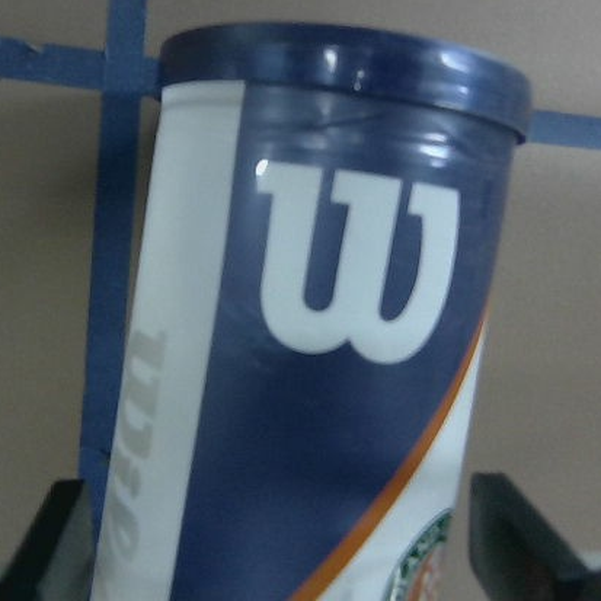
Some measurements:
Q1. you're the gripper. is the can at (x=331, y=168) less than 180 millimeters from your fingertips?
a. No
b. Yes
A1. b. Yes

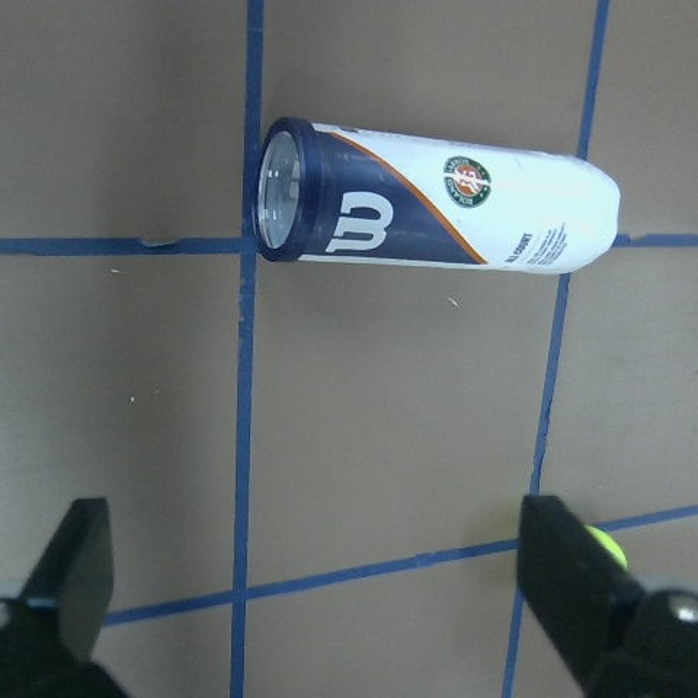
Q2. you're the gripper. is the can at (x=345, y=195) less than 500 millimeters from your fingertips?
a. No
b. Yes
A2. b. Yes

